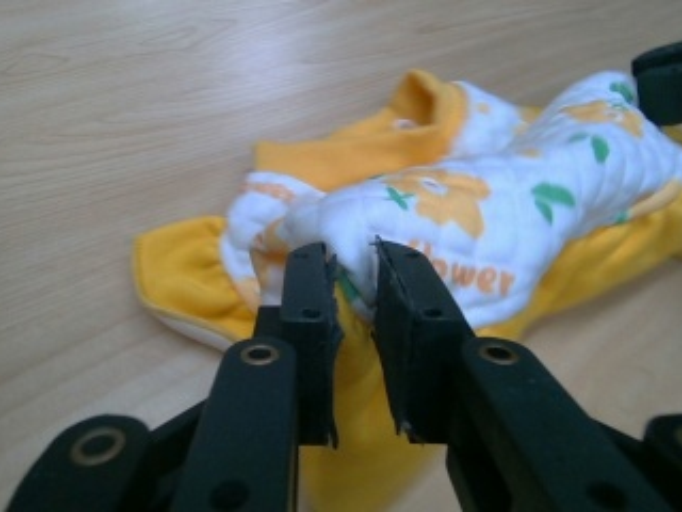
Relative to the camera, pixel column 22, row 205 sits at a depth of 175 mm.
The depth of pixel column 101, row 220 is 180 mm.
In this image, the depth of pixel column 320, row 318 is roughly 76 mm.
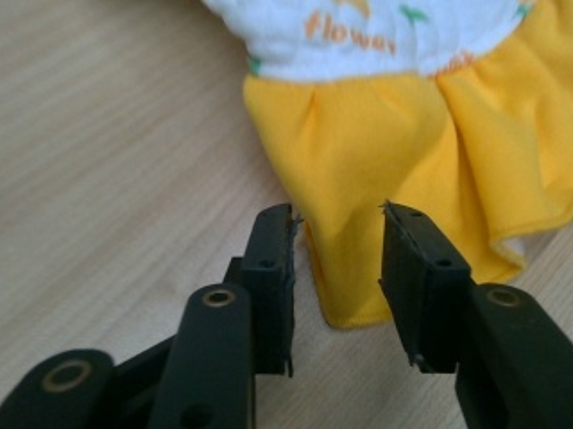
Relative to the camera, pixel column 190, row 154 sits at a depth of 134 mm.
The depth of pixel column 527, row 306 is 66 mm.
In this image, the depth of pixel column 176, row 70 is roughly 148 mm.
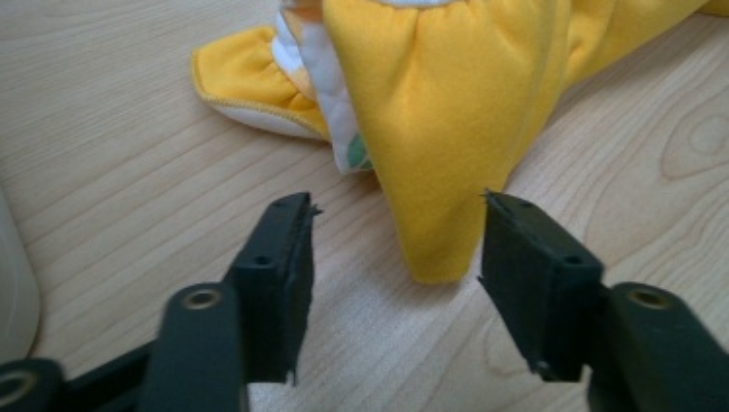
Relative to the camera, pixel column 121, row 383 sits at a depth of 61 mm.
The depth of pixel column 590, row 45 is 146 mm.
In this image, the depth of pixel column 315, row 321 is roughly 124 mm.
